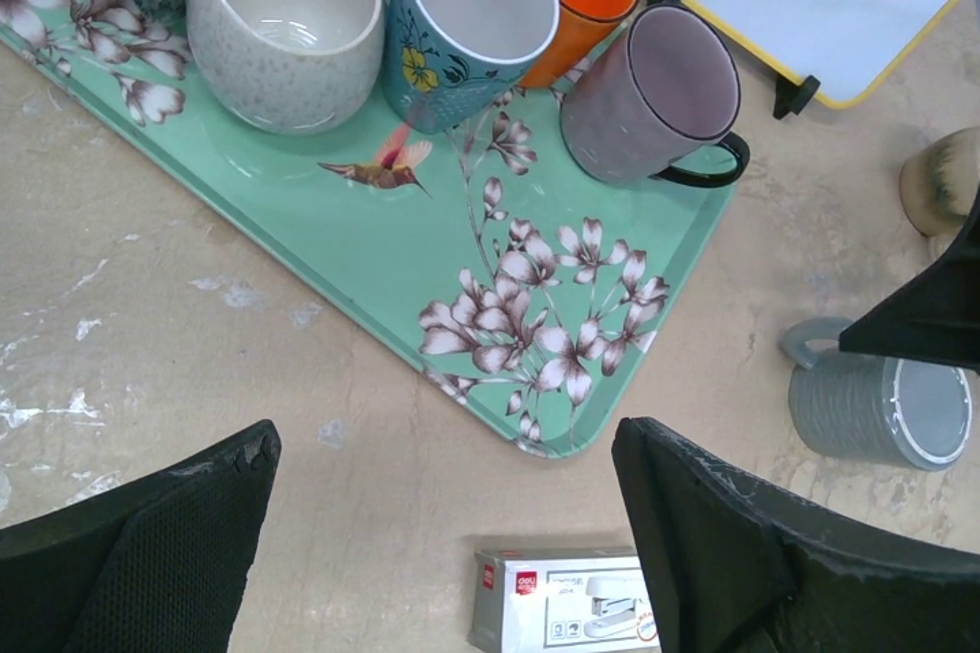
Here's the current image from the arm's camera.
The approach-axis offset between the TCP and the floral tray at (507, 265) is 20.9 centimeters.
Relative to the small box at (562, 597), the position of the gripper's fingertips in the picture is higher.
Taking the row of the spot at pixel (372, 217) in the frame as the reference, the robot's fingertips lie below it.
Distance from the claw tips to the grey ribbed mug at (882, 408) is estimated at 38.1 centimeters.
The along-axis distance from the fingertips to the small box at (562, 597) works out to 3.1 centimeters.
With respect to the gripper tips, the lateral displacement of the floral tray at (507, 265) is 2.0 centimeters right.
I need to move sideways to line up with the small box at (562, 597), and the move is 5.0 centimeters right.
